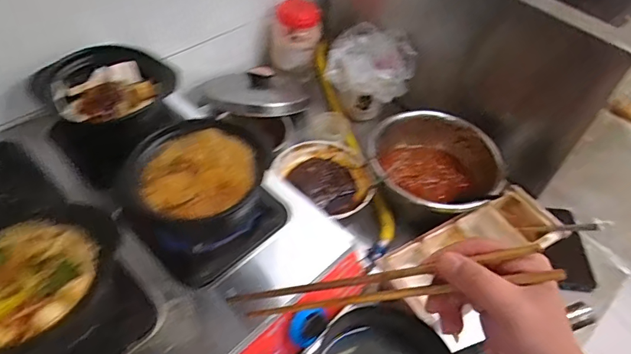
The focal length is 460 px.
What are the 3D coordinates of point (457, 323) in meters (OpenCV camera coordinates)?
(0.113, 0.117, 0.362)

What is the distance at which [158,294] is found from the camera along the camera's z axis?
56.9 cm

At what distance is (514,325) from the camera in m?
0.326

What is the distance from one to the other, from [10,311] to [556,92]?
871 millimetres

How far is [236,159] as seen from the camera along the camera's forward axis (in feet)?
1.935

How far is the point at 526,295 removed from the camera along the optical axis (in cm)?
32.1

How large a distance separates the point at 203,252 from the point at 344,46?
514 mm

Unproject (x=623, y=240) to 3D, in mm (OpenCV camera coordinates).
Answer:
(564, 116, 835)

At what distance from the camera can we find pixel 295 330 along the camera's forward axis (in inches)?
22.57

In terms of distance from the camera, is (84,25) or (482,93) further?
(482,93)

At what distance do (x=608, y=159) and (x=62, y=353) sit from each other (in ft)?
4.255

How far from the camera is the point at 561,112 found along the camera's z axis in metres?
0.843

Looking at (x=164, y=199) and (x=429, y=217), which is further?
(x=429, y=217)

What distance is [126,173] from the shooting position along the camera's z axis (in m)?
0.575

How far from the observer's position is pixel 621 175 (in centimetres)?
126.5

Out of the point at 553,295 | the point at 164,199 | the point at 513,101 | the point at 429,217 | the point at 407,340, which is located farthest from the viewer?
the point at 513,101

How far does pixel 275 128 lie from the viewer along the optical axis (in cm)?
81.5

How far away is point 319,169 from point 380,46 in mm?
280

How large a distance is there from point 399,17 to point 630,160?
710 millimetres

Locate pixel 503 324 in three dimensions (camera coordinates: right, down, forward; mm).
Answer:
(137, 108, 331)

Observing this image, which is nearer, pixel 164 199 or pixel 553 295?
pixel 553 295

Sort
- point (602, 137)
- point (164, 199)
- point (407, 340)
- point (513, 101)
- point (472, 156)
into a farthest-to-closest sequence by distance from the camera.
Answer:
point (602, 137), point (513, 101), point (472, 156), point (407, 340), point (164, 199)

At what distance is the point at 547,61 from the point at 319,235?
513mm
